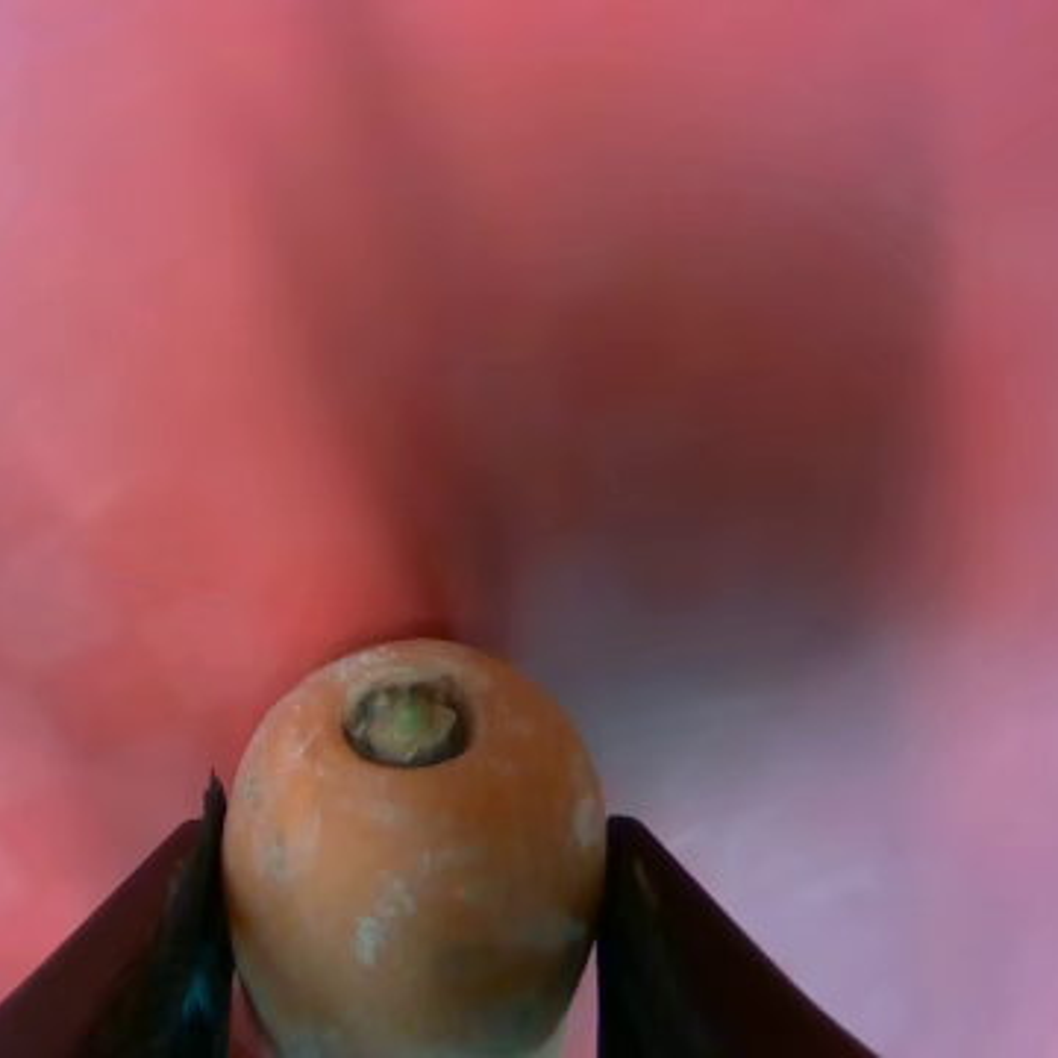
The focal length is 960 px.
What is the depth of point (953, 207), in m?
0.10
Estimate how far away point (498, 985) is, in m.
0.08
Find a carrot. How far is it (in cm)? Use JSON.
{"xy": [412, 841], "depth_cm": 7.8}
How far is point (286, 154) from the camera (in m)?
0.09
